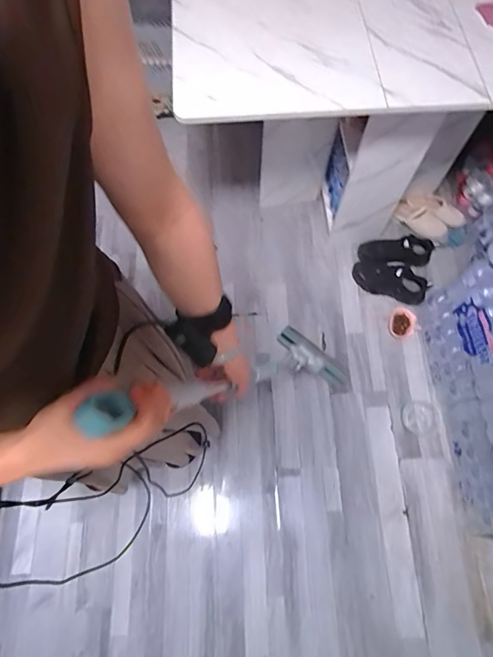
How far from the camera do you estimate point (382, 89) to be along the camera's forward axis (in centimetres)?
91.5

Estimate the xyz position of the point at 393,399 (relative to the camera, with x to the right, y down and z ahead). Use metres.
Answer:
(0.488, 0.235, 1.354)

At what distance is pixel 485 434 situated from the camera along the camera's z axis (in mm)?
1125

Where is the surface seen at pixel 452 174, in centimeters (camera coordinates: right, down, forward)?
(81.4, -60.9, 161.7)

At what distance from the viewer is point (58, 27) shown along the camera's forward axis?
7.56 inches

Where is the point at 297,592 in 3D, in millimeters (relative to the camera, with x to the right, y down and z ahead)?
(141, 734, 1136)

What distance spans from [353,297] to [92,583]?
1.201m

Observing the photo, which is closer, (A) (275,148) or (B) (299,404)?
(B) (299,404)

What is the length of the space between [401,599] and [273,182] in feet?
4.852

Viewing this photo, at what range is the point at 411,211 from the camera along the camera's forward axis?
1581mm

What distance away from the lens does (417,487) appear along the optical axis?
1264 millimetres

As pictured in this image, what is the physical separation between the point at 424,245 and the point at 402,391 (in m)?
0.533

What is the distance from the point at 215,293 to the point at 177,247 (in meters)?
0.093

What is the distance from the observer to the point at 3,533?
1193 millimetres

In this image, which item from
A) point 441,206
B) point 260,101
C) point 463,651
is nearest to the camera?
point 260,101

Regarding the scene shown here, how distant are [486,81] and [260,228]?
85.7cm

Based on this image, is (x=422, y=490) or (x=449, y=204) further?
(x=449, y=204)

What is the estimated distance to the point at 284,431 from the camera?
133.3 centimetres

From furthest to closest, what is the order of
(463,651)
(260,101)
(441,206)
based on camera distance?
(441,206)
(463,651)
(260,101)

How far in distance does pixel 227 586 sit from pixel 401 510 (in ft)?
1.821

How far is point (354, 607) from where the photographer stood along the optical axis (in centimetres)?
113.2

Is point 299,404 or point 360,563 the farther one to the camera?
point 299,404

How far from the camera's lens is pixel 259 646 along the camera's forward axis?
1.091 metres
